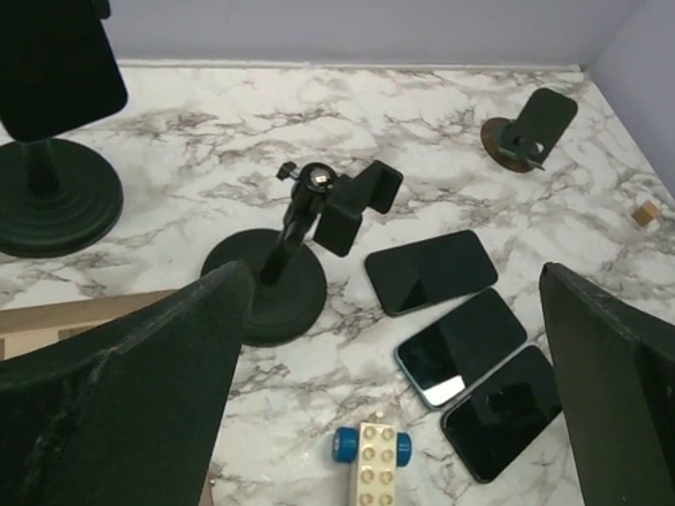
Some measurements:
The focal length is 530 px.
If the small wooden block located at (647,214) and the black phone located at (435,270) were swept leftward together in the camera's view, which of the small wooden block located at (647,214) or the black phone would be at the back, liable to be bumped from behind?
the small wooden block
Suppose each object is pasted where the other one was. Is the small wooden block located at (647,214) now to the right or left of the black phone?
left
